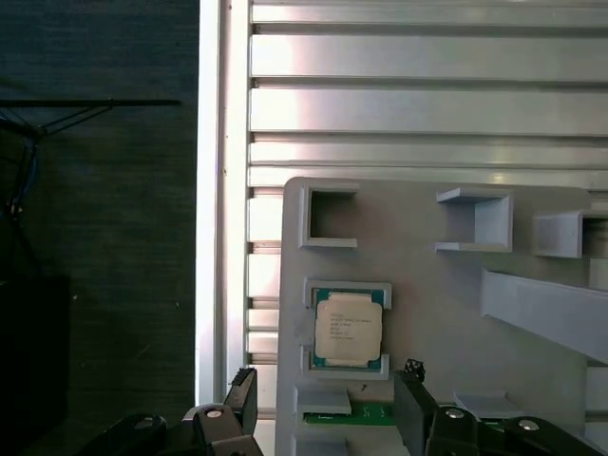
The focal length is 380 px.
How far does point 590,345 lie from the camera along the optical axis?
0.166m

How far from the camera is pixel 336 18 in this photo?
0.273 m

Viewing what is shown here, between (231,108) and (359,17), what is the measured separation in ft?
0.377

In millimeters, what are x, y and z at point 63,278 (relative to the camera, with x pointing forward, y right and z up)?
(1109, -713, -136)

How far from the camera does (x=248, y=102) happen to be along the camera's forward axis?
0.274 meters

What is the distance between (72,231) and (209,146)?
1.059 metres

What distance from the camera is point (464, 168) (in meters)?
0.271

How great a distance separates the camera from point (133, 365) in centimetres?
111.3

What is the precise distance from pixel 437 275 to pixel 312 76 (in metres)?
0.169

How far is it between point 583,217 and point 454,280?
0.087 m

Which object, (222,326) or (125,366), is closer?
(222,326)

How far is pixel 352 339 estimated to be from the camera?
0.249 meters

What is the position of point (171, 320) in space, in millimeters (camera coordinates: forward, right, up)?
(1111, -389, -259)

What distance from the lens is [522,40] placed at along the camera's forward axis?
27.0 centimetres

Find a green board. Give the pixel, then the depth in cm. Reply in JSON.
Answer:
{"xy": [366, 413], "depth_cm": 24.9}

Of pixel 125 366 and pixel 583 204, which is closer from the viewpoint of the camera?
pixel 583 204

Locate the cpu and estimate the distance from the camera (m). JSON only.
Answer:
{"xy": [349, 328], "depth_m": 0.249}

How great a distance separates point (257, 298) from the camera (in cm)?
27.5

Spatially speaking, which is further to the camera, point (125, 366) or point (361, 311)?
point (125, 366)
